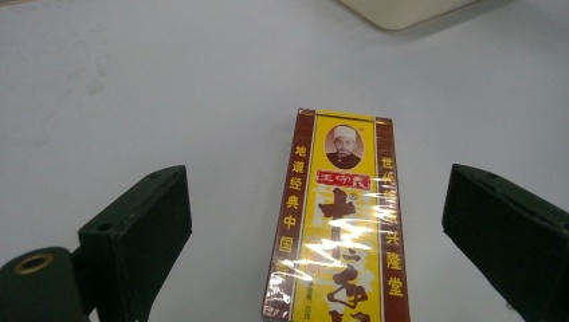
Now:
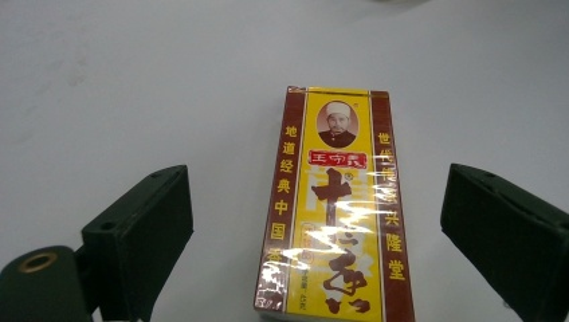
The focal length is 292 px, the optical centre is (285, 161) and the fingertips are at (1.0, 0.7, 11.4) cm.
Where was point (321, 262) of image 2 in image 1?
[325, 275]
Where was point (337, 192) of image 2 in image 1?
[342, 210]
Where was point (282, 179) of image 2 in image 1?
[291, 195]
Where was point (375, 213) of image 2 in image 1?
[376, 232]
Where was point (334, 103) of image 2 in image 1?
[342, 127]
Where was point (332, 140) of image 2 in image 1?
[338, 161]
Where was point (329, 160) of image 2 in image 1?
[335, 180]
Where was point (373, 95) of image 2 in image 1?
[378, 122]
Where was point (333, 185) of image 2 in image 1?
[338, 204]
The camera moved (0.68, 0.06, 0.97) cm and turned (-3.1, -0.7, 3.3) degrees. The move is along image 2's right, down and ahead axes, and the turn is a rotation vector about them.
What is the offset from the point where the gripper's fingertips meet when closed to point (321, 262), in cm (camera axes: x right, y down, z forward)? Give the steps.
Match in image 1: (325, 275)
Lens distortion: small
Without the rotation = (325, 275) rotated by (3.1, 0.7, -3.3) degrees = (334, 255)
Disparity in x = 334 − 321 = 13 px
Pixels from centre = 334 − 285 = 49 px
Depth = (focal length × move right − pixels from centre × move ahead) ÷ disparity = (292 × 0.68 − 49 × 0.97) ÷ 13 = (198.56 − 47.53) ÷ 13 = 151.03 ÷ 13 = 11.6 cm
Right of the camera = (x − centre x) × depth ÷ focal length = (321 − 285) × 11.6 ÷ 292 = 1.4 cm
Down from the camera = (y − centre y) × depth ÷ focal length = (262 − 161) × 11.6 ÷ 292 = 4.0 cm
From the fingertips = (right, down, depth) − fingertips = (1.4, 4.0, 11.6) − (1.0, 0.7, 11.4) = (0.4, 3.3, 0.2) cm
Would closing now pinch that exact spot? no
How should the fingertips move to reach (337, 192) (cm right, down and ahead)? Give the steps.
Match in image 1: (342, 210)
Lens distortion: small
Without the rotation = (342, 210) rotated by (3.1, 0.7, -3.3) degrees = (348, 191)
Disparity in x = 348 − 337 = 11 px
Pixels from centre = 348 − 285 = 63 px
Depth = (focal length × move right − pixels from centre × move ahead) ÷ disparity = (292 × 0.68 − 63 × 0.97) ÷ 11 = (198.56 − 61.11) ÷ 11 = 137.45 ÷ 11 = 12.5 cm
Right of the camera = (x − centre x) × depth ÷ focal length = (337 − 285) × 12.5 ÷ 292 = 2.2 cm
Down from the camera = (y − centre y) × depth ÷ focal length = (192 − 161) × 12.5 ÷ 292 = 1.3 cm
From the fingertips = (right, down, depth) − fingertips = (2.2, 1.3, 12.5) − (1.0, 0.7, 11.4) = (1.2, 0.6, 1.1) cm
Would closing now pinch that exact spot? maybe
